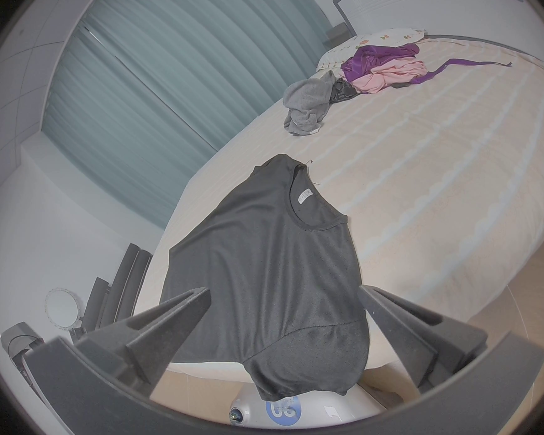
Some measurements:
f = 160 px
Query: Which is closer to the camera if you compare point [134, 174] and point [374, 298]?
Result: point [374, 298]
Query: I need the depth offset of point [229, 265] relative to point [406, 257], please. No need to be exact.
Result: about 19cm
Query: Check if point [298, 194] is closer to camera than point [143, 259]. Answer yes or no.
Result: yes
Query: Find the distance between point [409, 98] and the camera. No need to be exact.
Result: about 25cm
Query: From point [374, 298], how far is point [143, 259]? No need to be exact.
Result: about 258cm
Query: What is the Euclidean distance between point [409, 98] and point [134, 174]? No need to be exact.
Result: about 256cm
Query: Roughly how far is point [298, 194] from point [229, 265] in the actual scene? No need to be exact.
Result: about 21cm
